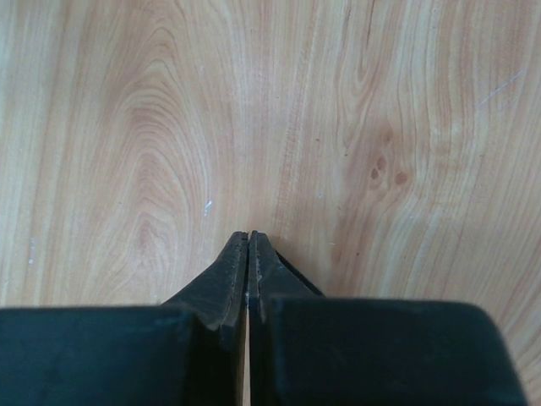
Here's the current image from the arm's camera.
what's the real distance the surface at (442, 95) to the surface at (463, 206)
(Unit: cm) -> 4.8 centimetres.
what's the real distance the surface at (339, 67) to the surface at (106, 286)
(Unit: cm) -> 14.4 centimetres.
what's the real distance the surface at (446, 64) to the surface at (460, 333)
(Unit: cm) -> 15.1 centimetres.
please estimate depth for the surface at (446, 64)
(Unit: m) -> 0.155 metres.
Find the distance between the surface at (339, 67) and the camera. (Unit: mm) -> 156 millimetres.
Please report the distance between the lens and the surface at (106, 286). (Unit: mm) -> 166 millimetres.
